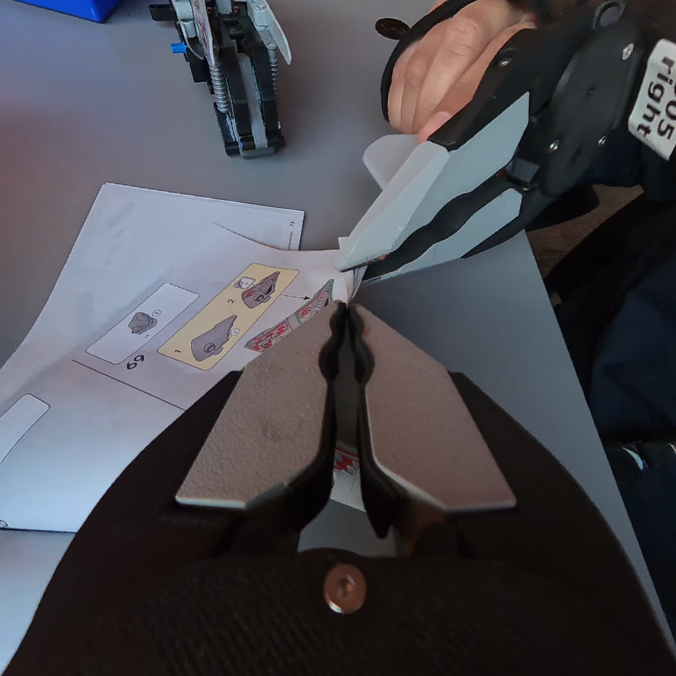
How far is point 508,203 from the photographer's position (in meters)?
0.18

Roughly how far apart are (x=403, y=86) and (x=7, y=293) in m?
0.24

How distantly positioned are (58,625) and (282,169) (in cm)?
25.9

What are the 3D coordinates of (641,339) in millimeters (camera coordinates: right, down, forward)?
(228, 1, 259)

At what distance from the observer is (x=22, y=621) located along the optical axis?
133 mm

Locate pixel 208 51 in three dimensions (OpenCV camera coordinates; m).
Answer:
(-0.066, -0.148, 0.186)

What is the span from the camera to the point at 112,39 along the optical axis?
0.950 ft

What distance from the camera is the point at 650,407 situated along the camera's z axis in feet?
0.82

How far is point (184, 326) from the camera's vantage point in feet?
0.64

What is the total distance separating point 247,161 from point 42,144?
130mm

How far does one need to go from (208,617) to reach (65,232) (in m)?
0.24

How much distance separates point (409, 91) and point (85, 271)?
0.20 metres

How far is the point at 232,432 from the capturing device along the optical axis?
0.258ft

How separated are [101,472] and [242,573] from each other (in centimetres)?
12.7

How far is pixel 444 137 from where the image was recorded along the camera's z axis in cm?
13.9

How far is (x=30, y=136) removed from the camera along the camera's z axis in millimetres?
241

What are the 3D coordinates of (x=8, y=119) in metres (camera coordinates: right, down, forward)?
(-0.218, -0.145, 0.245)

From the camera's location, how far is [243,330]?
0.20 meters
